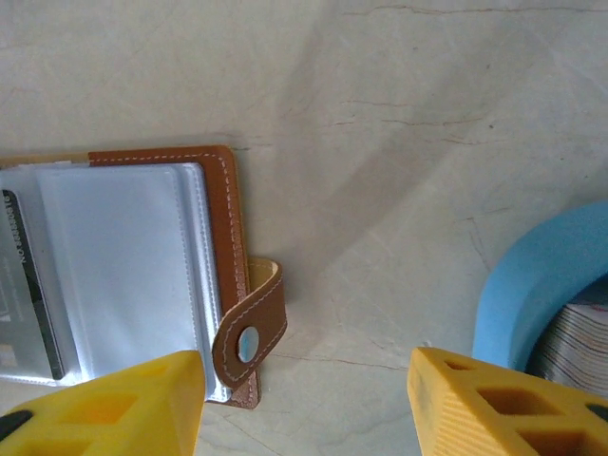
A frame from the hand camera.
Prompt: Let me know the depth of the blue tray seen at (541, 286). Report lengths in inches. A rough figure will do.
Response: It's roughly 3 in from the lens.

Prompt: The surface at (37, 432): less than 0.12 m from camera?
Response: yes

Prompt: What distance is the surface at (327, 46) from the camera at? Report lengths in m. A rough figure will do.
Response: About 0.11 m from the camera.

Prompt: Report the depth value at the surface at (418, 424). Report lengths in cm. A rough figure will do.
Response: Roughly 9 cm.

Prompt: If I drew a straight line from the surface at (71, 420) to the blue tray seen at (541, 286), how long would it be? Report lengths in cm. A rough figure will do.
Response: Estimated: 10 cm.

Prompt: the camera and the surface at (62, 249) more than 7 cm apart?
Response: yes

